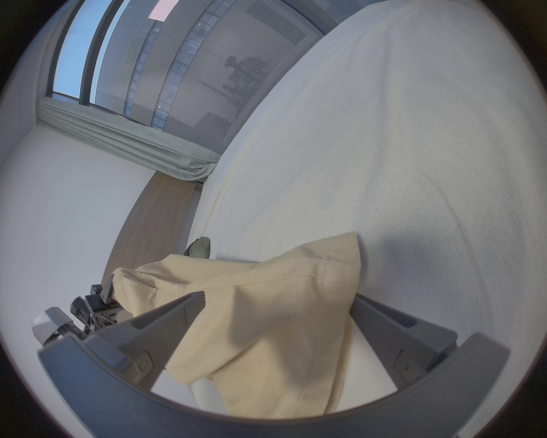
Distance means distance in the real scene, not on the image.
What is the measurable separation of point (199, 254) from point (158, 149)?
3.523ft

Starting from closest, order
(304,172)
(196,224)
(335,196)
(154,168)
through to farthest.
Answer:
1. (335,196)
2. (304,172)
3. (196,224)
4. (154,168)

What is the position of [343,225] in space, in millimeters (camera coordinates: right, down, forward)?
(62, 6, 127)

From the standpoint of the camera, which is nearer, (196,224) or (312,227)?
(312,227)

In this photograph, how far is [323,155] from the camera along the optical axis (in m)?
0.177

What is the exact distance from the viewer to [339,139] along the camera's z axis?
0.530 ft

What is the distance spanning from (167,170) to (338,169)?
4.466 feet

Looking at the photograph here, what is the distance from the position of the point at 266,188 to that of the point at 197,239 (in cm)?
41.0

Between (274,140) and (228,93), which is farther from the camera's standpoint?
(228,93)

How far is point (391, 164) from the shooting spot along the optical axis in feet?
0.338

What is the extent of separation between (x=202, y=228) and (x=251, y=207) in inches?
17.01

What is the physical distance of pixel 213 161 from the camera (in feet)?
3.803

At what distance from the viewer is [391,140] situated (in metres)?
0.106

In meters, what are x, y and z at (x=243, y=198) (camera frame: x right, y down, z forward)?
(-0.073, -0.048, 0.347)

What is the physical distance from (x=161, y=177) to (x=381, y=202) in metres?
1.455

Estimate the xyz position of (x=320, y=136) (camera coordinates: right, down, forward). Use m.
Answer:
(0.066, -0.118, 0.193)

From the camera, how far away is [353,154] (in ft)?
0.460

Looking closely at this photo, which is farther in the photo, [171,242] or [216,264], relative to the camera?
[171,242]

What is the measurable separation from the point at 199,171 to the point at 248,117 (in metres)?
0.589

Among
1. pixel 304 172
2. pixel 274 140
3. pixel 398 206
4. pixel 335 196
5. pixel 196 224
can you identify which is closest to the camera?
pixel 398 206

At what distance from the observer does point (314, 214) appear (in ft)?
0.526

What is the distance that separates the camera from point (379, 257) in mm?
94

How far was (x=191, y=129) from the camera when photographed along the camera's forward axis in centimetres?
102.7
